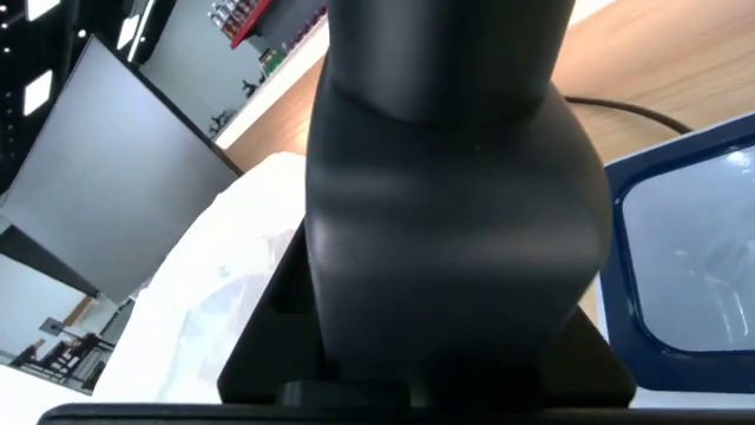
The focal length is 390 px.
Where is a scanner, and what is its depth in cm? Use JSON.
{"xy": [696, 260], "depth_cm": 14.0}
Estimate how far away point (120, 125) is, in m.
0.55
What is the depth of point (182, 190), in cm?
59.5
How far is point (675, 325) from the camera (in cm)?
13.5
